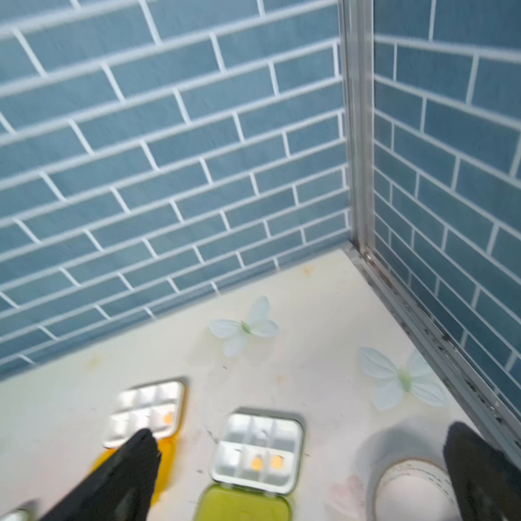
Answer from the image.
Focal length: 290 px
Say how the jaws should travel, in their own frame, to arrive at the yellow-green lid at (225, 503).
It's 7.3 cm to the left, 25.4 cm down and 10.9 cm forward.

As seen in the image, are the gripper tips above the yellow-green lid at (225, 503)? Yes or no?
Yes.

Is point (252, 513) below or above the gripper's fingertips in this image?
Point (252, 513) appears below the gripper's fingertips in the image.

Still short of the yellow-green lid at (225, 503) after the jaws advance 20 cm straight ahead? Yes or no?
No

